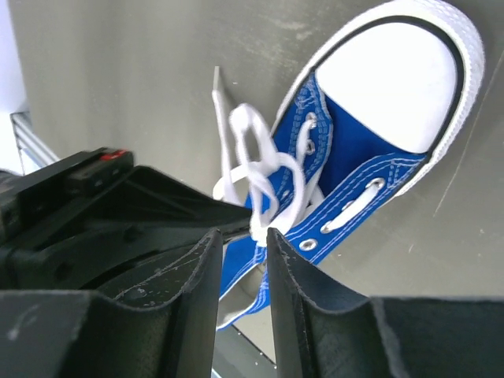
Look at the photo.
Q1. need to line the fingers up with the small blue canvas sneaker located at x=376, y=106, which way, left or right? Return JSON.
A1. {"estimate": "right"}

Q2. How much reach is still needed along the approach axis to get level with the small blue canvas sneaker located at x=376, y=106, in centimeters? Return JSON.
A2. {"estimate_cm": 4.5}

